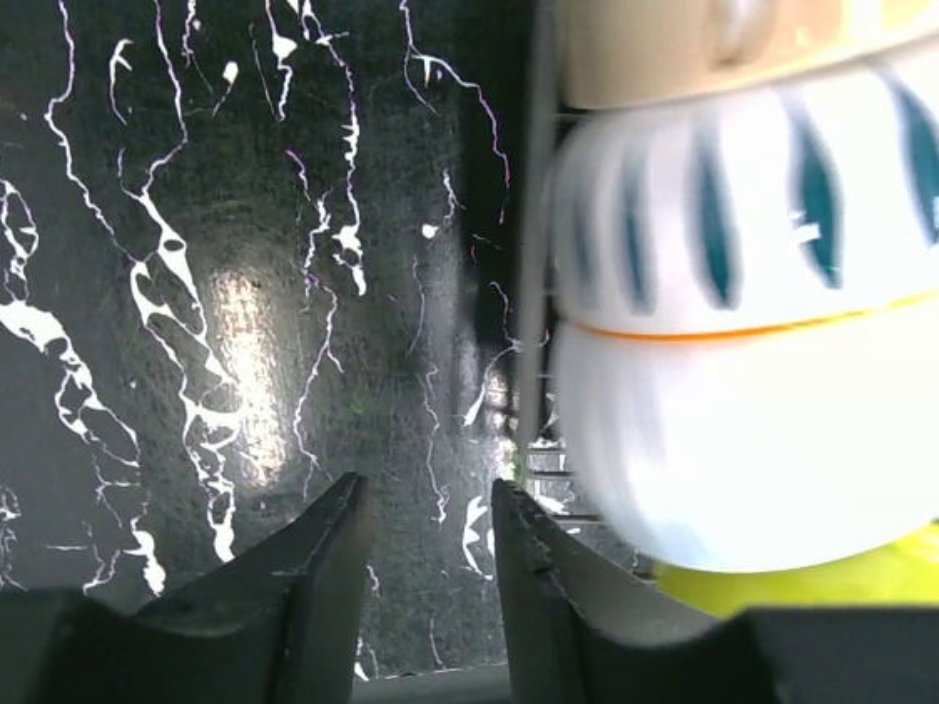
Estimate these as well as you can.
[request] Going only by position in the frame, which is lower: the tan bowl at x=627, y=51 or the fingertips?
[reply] In the frame, the fingertips appear lower than the tan bowl at x=627, y=51.
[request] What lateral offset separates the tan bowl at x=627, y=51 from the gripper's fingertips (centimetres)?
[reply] It's 4.0cm to the right.
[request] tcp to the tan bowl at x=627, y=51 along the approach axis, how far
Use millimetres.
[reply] Roughly 60mm.
